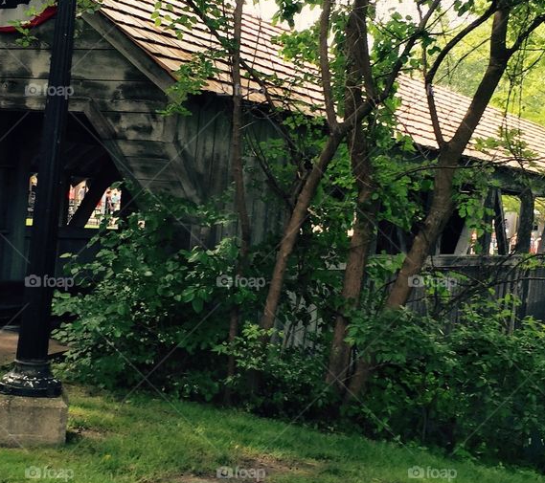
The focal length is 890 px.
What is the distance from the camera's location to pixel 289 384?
302 inches

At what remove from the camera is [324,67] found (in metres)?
7.05

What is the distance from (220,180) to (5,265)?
4879 millimetres

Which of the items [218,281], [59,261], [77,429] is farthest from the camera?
[59,261]

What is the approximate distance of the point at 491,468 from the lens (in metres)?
6.93

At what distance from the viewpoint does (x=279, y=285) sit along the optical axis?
7.61 meters

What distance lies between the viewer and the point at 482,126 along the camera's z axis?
1725cm

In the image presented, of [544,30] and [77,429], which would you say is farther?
[544,30]

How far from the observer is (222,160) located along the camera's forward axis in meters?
8.57

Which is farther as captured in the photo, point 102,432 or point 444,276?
point 444,276

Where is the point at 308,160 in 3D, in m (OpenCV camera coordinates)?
(0.32, -0.71, 7.81)

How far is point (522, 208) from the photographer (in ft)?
29.1

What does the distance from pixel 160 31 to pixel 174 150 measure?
1473mm

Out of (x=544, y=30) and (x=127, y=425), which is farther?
(x=544, y=30)

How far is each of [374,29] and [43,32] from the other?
3736 millimetres

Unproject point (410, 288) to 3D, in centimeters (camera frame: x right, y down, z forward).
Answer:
(117, 40, 765)

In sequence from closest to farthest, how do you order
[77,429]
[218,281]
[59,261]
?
[77,429], [218,281], [59,261]

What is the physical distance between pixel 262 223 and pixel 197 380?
2130 millimetres

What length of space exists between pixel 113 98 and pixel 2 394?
3.68m

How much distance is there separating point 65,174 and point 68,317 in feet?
7.38

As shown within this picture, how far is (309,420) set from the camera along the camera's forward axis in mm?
7624

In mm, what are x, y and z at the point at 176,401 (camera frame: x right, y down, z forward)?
(-819, 1365, 7606)

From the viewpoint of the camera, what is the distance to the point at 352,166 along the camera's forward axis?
7.47 metres
